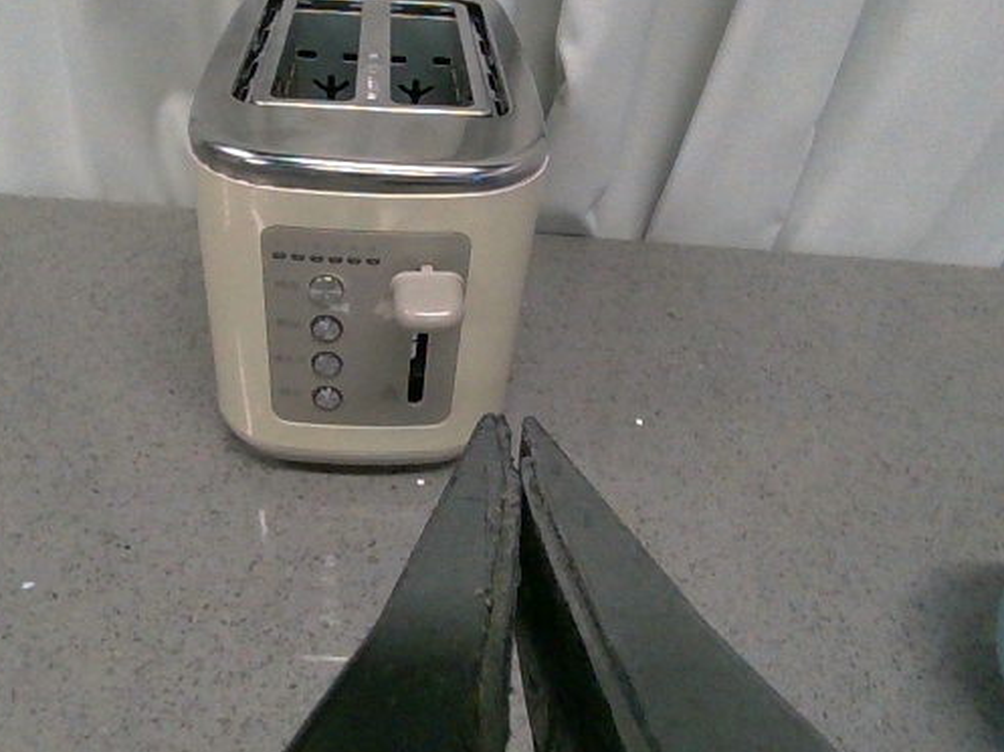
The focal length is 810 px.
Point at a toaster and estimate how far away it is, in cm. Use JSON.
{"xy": [417, 267], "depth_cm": 32.7}
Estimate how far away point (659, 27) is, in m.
0.526
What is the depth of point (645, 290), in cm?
57.5
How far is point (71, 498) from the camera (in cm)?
39.3
